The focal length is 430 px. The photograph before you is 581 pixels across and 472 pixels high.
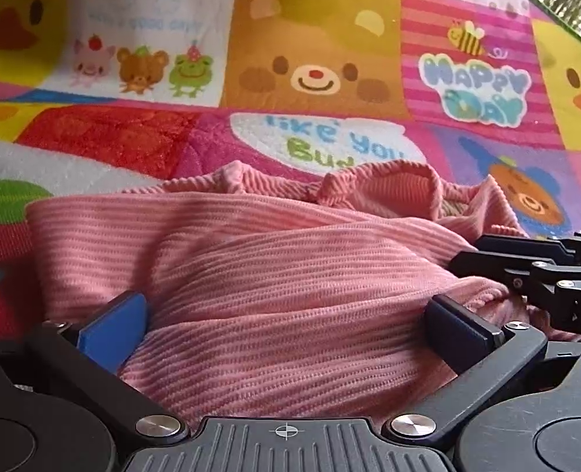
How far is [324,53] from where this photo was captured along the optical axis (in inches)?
17.31

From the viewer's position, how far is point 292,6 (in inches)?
16.47

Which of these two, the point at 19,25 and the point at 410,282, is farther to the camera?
the point at 19,25

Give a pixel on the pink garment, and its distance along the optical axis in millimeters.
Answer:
(284, 277), 146 millimeters

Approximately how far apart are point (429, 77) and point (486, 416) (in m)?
0.46

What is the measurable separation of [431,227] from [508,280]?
4.5 centimetres

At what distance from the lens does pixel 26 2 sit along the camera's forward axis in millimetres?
376

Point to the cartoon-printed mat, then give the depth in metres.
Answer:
(313, 4), 0.423 metres

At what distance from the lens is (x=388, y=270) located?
0.16 metres

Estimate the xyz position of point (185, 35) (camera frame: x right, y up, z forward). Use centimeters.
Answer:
(-11.0, 20.7, 40.7)

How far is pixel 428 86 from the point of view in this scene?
17.61 inches

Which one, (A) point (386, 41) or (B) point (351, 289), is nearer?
(B) point (351, 289)

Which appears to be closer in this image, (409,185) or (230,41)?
(409,185)

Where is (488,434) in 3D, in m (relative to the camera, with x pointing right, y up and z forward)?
(0.032, -0.033, 0.059)

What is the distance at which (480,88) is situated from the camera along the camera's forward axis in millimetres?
448

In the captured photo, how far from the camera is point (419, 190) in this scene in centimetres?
23.3

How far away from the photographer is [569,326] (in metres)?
0.14

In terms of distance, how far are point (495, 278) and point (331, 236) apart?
0.290ft

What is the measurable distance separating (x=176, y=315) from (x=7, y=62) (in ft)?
1.40
